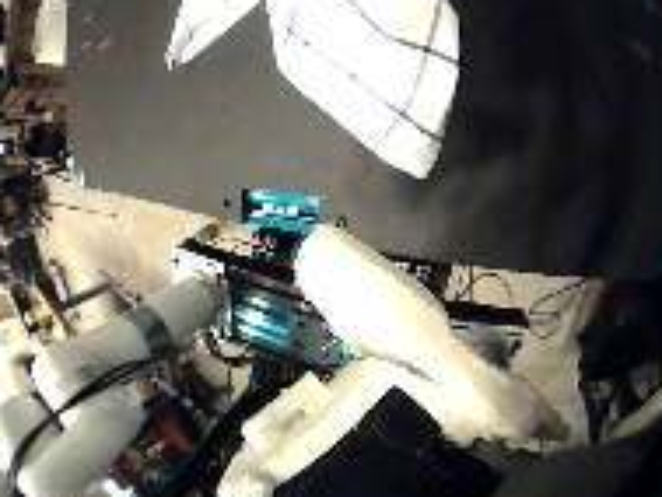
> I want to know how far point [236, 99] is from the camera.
I'd say 25.0 centimetres.
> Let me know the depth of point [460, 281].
Roughly 114.4 centimetres from the viewpoint.
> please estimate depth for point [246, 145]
The camera is 26.8 centimetres from point [246, 145].
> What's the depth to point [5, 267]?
It's about 227.4 centimetres away.
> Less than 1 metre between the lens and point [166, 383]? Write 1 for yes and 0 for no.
0
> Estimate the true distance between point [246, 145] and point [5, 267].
Somewhere around 536.5 centimetres.
